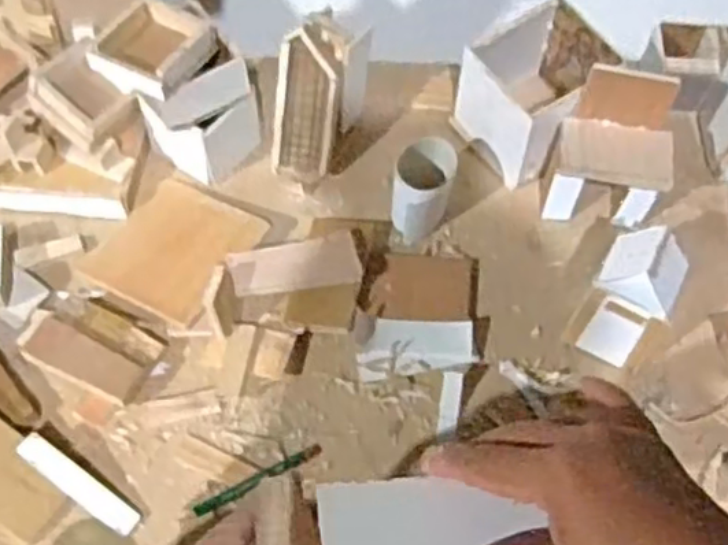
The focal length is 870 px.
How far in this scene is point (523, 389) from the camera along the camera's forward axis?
58.8cm

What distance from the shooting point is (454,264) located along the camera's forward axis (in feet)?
2.110

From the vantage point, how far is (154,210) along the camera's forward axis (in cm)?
65.6

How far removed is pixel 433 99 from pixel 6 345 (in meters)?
0.384

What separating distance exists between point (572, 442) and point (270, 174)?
40.3 cm

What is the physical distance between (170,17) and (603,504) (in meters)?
0.452

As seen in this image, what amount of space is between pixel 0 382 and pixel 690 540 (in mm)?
447

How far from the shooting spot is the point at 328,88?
0.644 meters

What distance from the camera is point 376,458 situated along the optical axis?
56.5 centimetres

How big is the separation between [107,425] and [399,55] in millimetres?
697

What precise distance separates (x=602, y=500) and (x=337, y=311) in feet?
1.003

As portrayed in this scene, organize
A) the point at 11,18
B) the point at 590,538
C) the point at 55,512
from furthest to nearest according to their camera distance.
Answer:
the point at 11,18, the point at 55,512, the point at 590,538

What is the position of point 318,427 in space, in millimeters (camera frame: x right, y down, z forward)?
(-30, 104, 575)

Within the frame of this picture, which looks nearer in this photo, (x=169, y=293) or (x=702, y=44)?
(x=169, y=293)

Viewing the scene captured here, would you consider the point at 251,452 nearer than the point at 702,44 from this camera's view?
Yes

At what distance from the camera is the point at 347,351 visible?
1.978 feet

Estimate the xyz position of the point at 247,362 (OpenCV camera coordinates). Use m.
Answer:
(-0.079, 0.061, 0.586)

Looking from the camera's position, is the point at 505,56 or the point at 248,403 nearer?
the point at 248,403

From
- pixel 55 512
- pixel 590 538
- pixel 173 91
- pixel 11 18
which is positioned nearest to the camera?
pixel 590 538

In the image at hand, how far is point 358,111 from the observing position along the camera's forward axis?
71.0cm

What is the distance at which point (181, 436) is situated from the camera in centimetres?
57.0

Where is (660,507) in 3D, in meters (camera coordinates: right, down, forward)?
(0.112, 0.089, 0.325)

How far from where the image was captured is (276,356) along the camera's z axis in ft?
1.946
